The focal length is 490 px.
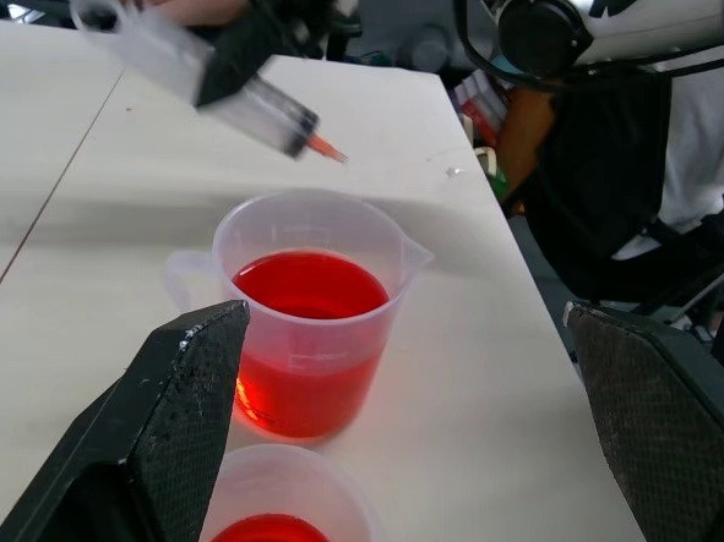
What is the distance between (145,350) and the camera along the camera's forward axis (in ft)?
0.231

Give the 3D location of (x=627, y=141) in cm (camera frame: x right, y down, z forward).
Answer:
(47.1, -23.1, 85.6)

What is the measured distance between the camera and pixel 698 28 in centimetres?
26.6

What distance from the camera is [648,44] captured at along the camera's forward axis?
278mm

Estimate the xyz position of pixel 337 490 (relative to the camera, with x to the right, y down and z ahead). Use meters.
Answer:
(-0.010, 0.089, 0.193)

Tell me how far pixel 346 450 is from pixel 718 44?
30.6 cm

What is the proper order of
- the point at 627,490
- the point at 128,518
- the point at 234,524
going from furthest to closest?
the point at 234,524
the point at 627,490
the point at 128,518

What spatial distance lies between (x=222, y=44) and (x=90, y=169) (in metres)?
0.206

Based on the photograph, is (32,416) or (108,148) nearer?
(32,416)

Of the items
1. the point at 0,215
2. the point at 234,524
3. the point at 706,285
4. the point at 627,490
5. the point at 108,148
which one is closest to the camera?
the point at 627,490

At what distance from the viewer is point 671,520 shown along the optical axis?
0.067 metres

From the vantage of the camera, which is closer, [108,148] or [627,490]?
[627,490]

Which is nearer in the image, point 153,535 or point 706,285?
point 153,535

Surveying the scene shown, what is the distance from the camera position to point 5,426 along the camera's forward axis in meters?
0.229

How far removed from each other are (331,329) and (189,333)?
0.122 m

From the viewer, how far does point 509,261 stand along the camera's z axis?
1.279 ft

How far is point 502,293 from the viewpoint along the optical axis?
1.181ft

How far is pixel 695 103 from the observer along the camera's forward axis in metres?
0.762

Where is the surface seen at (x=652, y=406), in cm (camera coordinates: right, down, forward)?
(4.4, 2.1, 7.1)

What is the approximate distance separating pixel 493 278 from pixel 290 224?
18.1cm

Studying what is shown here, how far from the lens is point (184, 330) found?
74 millimetres

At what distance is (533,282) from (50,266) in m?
0.342

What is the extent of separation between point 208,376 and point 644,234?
977 millimetres
